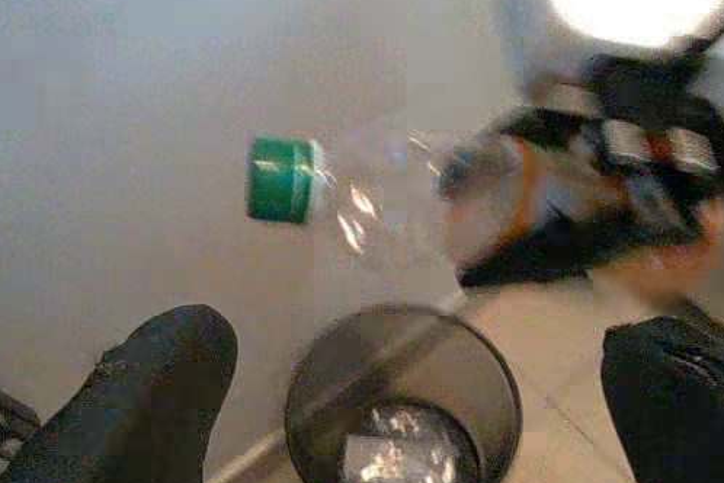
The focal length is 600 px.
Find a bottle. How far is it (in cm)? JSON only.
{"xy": [410, 198], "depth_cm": 20.7}
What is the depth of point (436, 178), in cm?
20.5
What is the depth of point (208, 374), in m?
0.090
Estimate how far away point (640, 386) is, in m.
0.089
